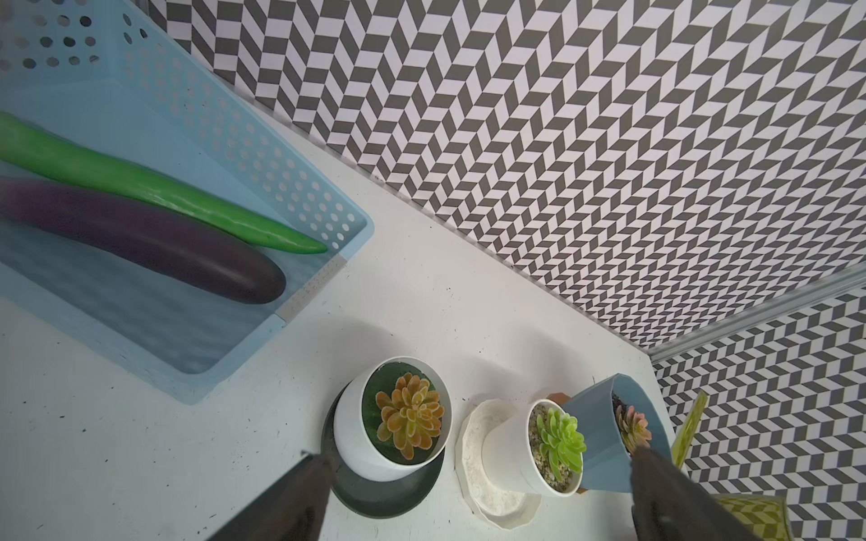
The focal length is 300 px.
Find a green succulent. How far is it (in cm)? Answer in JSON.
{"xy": [564, 446], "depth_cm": 32.9}
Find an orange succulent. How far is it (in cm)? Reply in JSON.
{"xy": [413, 410], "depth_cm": 26.4}
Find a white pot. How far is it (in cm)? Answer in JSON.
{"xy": [506, 453], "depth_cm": 33.8}
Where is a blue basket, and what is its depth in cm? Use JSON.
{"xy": [97, 77], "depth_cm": 31.5}
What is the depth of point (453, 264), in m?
0.527
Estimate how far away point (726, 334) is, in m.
0.811
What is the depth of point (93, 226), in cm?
22.7
